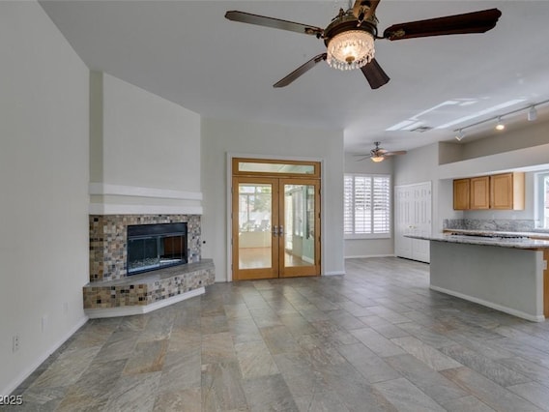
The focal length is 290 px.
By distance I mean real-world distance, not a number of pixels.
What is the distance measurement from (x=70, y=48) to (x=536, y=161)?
753cm

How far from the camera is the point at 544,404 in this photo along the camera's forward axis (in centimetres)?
205

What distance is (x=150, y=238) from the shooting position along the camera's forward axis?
4638 millimetres

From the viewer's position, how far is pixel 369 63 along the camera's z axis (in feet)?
8.07

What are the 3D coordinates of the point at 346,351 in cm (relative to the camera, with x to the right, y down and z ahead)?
(71, 143, 287)

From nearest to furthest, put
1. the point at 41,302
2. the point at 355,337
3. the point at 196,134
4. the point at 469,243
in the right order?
1. the point at 41,302
2. the point at 355,337
3. the point at 469,243
4. the point at 196,134

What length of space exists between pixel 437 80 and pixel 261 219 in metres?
3.71

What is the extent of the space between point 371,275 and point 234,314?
11.7 ft

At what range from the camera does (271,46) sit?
10.6 feet

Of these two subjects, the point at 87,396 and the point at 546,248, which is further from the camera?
the point at 546,248

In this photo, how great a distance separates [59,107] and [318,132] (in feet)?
15.0

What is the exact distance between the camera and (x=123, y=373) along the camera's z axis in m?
2.50

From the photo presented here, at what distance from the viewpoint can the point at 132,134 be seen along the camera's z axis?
4233 millimetres

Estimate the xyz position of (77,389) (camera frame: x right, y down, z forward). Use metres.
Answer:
(-1.53, 1.43, 2.29)

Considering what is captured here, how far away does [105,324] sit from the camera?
11.7 feet

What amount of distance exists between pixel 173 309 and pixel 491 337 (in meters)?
3.92

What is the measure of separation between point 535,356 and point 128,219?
4.92 meters

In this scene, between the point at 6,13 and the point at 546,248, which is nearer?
the point at 6,13

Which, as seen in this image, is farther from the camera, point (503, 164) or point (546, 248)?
point (503, 164)

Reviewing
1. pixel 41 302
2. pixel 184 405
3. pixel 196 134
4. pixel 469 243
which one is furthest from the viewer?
pixel 196 134

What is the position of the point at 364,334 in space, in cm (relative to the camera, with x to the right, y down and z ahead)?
(102, 144, 328)

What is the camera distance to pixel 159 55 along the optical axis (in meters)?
3.42

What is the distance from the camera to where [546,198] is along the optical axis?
6.12 m
